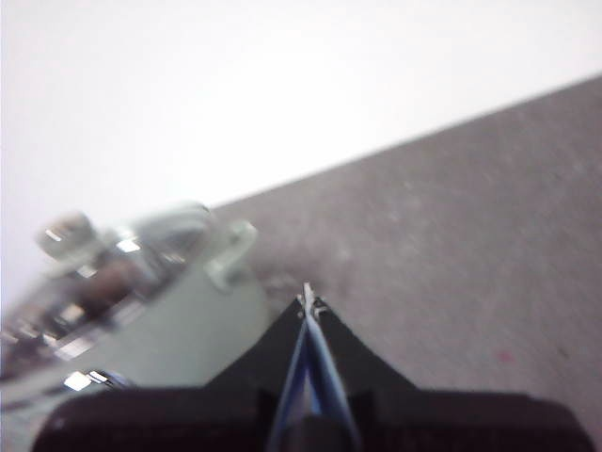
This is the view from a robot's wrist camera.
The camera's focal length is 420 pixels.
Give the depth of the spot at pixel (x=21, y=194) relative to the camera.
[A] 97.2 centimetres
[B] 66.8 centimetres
[A] 97.2 centimetres

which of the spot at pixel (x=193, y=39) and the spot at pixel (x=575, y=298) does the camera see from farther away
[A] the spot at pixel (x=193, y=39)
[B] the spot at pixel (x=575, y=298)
[A] the spot at pixel (x=193, y=39)

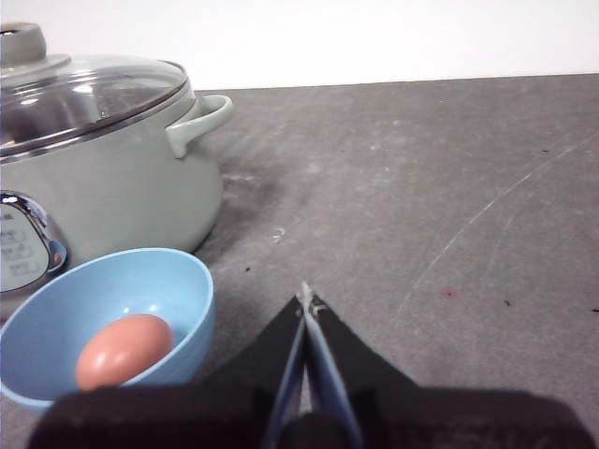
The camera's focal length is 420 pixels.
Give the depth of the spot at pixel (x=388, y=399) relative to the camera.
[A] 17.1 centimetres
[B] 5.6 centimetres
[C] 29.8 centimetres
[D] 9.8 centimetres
[B] 5.6 centimetres

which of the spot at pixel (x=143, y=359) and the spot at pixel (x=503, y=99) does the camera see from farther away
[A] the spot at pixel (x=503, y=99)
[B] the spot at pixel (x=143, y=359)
[A] the spot at pixel (x=503, y=99)

